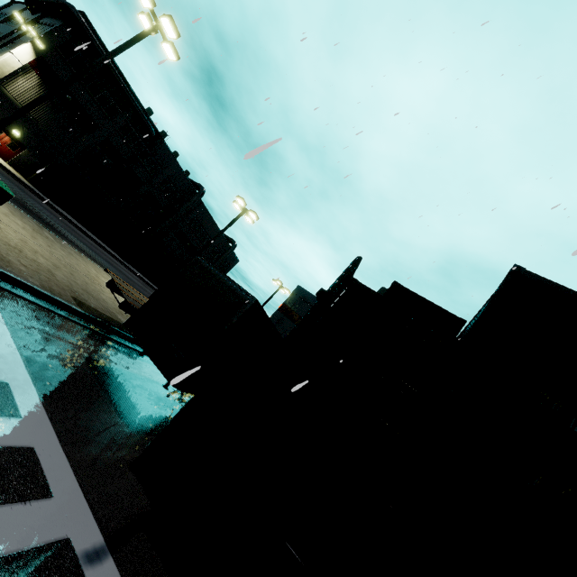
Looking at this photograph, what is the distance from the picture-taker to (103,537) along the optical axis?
3775 millimetres

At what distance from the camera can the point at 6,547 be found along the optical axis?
2.88m

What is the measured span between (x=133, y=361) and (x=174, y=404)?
2.14 metres

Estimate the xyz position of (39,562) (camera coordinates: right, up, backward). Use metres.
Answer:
(-2.59, -2.84, -3.00)

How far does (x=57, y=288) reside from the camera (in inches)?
378

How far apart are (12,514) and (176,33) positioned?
49.8 feet

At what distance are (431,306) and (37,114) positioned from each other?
39.0 metres

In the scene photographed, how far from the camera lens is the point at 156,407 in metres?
8.52

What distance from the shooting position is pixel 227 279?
26.2 feet

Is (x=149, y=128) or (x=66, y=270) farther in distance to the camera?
(x=149, y=128)

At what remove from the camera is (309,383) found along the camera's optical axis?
25.5 feet

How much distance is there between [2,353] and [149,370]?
5.96 m

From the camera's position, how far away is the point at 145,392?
348 inches

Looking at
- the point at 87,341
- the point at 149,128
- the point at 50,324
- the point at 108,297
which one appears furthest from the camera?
the point at 149,128

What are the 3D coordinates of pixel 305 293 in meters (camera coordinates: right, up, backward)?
(1.68, -0.50, -29.09)

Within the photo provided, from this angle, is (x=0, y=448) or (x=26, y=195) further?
(x=26, y=195)

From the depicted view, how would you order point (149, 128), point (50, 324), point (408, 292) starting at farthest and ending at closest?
point (149, 128), point (408, 292), point (50, 324)

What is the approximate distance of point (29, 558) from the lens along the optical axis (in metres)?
2.96

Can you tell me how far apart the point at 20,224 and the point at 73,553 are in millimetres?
14580

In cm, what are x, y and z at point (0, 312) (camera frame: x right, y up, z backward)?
(-629, -52, -630)

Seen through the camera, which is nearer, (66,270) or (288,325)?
(66,270)

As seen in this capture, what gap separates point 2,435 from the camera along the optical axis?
3.87 m

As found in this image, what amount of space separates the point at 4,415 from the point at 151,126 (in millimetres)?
39348
